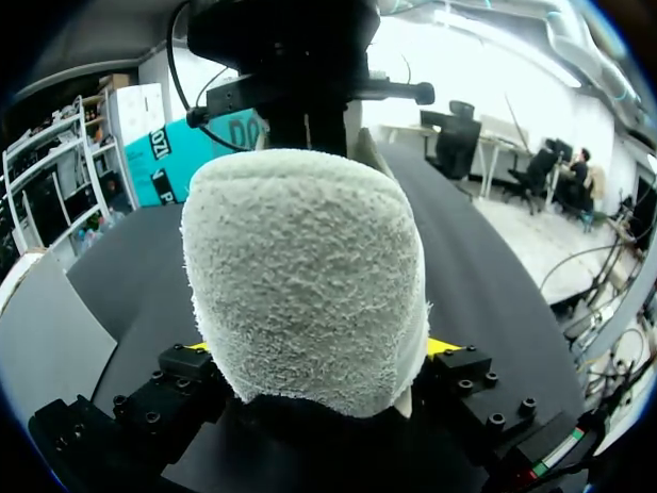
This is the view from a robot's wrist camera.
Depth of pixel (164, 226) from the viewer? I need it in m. roughly 0.290m
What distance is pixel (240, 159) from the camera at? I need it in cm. roughly 5.0cm
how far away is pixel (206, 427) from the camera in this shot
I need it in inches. roughly 3.1in
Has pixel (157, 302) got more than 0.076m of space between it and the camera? yes
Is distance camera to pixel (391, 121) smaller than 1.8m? no
